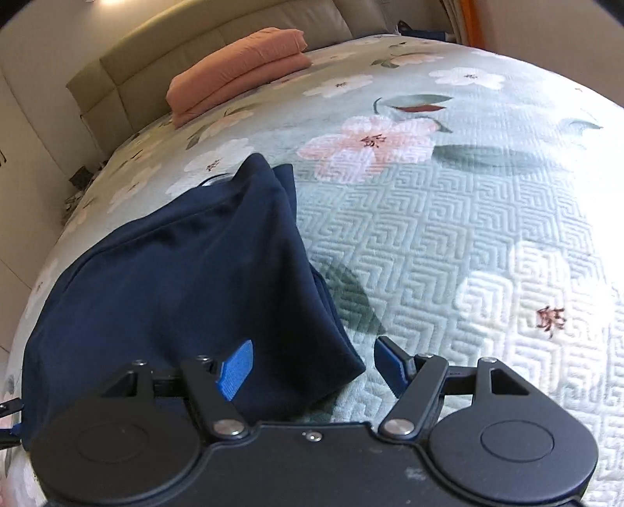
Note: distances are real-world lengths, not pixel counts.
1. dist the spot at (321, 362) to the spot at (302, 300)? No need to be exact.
5 centimetres.
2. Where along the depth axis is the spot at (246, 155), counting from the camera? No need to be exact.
50 centimetres.
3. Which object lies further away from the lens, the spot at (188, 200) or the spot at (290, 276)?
The spot at (188, 200).
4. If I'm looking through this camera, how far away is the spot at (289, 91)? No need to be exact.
74 centimetres.
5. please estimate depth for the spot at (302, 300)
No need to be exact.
20 centimetres.
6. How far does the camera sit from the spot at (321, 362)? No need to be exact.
19 centimetres.
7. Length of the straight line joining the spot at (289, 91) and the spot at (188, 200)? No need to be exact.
61 centimetres.
